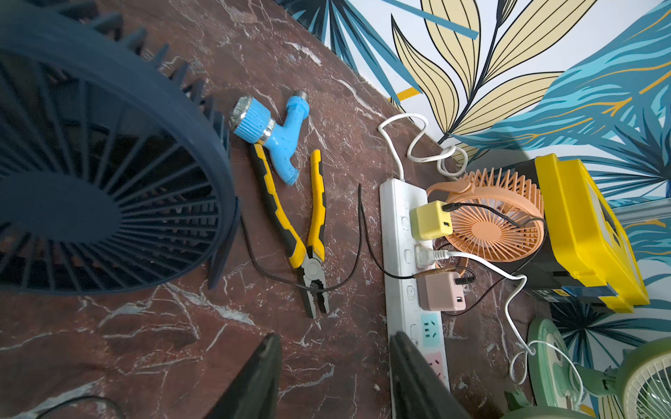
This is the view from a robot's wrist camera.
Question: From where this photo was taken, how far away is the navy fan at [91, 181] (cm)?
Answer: 9.5 centimeters

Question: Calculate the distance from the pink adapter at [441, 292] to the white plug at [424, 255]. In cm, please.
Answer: 4.7 centimeters

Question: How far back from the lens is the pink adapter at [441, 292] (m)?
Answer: 0.279 meters

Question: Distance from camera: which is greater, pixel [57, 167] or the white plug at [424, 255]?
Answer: the white plug at [424, 255]

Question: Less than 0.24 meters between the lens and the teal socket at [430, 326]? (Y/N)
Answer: N

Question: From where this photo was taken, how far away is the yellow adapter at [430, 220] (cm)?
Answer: 30.3 centimeters

